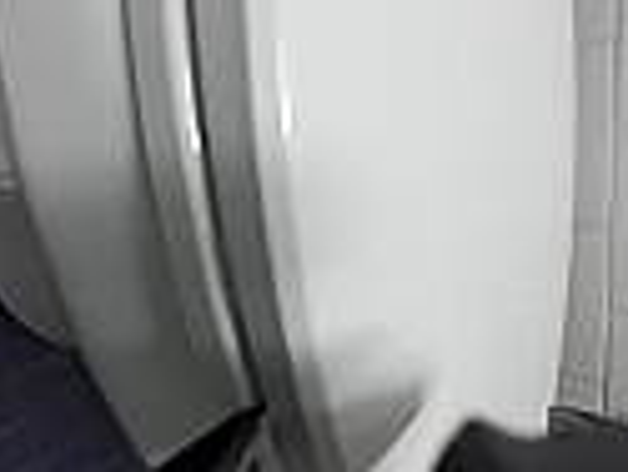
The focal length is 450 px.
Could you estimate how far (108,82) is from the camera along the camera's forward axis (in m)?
0.116

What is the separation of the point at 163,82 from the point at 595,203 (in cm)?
42.9

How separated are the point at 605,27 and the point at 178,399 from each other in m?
0.442

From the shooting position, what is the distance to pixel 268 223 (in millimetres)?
100

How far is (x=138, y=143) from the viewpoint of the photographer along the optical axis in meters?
0.116

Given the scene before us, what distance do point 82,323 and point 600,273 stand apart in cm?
44.5

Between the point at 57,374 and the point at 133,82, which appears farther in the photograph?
the point at 57,374

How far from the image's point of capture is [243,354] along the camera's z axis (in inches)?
4.59

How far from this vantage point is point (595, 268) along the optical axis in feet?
1.396

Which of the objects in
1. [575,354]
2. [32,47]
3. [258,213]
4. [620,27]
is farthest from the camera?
[575,354]

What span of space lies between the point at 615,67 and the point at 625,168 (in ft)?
0.284

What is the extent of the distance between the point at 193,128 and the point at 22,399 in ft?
1.667

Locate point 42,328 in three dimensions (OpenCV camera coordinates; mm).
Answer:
(-284, 98, 471)

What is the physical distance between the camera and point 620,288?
416 millimetres

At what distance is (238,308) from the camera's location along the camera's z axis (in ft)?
0.376

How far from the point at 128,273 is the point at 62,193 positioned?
3.0cm

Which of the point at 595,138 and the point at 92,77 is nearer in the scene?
the point at 92,77

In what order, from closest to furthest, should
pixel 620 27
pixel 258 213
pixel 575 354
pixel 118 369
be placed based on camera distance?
1. pixel 258 213
2. pixel 118 369
3. pixel 620 27
4. pixel 575 354

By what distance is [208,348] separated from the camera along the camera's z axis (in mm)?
119

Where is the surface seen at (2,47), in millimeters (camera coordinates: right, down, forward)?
(-86, -52, 127)

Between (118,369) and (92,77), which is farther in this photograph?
(118,369)

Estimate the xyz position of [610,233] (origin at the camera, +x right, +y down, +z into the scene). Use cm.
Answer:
(27.5, -0.2, 41.2)

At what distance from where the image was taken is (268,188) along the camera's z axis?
0.328 feet
